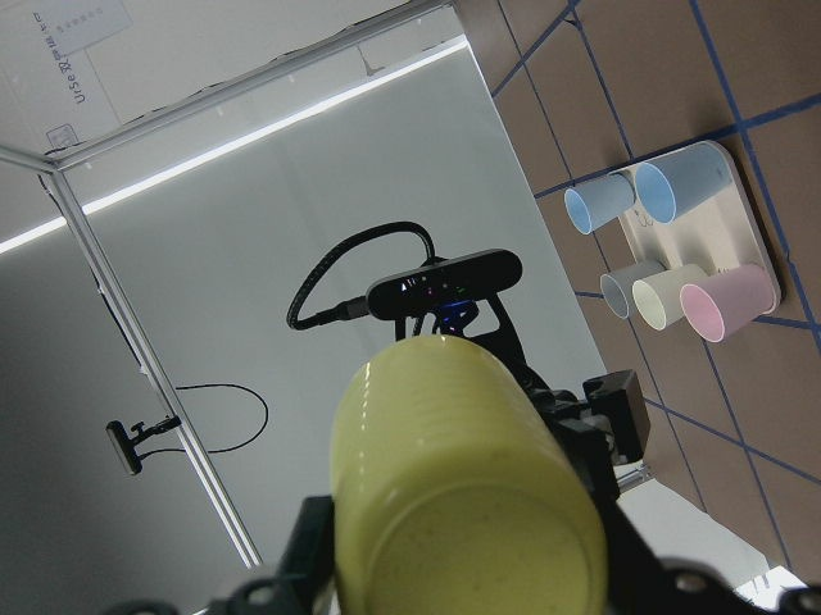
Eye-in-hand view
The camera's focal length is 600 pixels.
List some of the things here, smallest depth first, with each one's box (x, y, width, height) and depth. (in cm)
blue cup: [635, 142, 97, 82], 65.6 cm
pink cup: [680, 264, 97, 78], 67.4 cm
white tray: [618, 141, 163, 173], 74.4 cm
blue cup: [564, 173, 71, 61], 89.6 cm
gray cup: [600, 260, 64, 59], 98.2 cm

